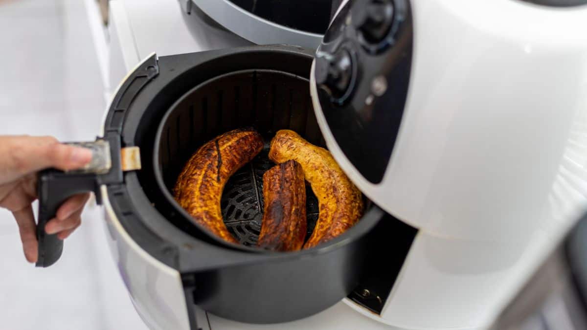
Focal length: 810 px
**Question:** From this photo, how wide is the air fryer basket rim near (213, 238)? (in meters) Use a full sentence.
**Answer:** In reality, the air fryer basket rim near (213, 238) is 0.17 m wide.

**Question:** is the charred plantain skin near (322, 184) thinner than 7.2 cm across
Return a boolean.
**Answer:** true

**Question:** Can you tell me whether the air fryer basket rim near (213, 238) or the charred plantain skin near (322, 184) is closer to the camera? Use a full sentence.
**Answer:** Comparing the air fryer basket rim near (213, 238) with the charred plantain skin near (322, 184), the nearer to the camera is the air fryer basket rim.

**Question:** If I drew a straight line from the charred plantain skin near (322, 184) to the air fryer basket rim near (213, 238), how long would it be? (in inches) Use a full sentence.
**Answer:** The air fryer basket rim near (213, 238) lies at a distance from the charred plantain skin near (322, 184) of about 6 in.

